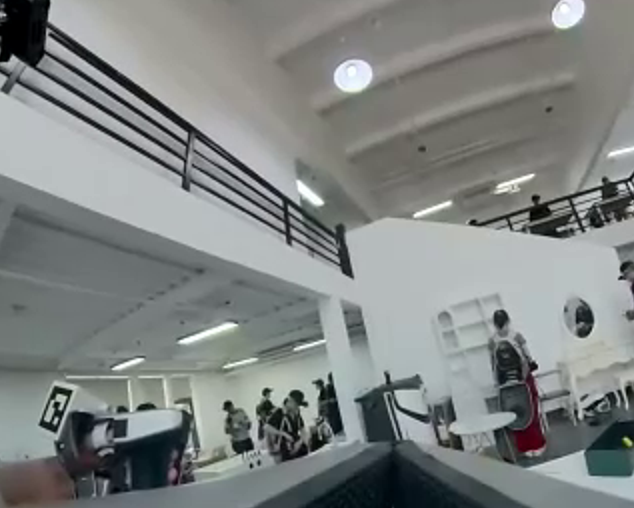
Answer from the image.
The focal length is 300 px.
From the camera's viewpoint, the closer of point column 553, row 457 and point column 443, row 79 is point column 553, row 457.
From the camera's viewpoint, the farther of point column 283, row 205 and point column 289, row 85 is point column 289, row 85.
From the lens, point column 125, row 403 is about 6.2 meters away.
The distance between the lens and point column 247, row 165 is 3.7 meters.
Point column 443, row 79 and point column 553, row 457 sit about 6.2 meters from each other.
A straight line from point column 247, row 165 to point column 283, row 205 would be 0.7 meters long.
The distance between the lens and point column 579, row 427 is 2.1 meters.
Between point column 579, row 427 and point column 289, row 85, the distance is 6.4 meters.
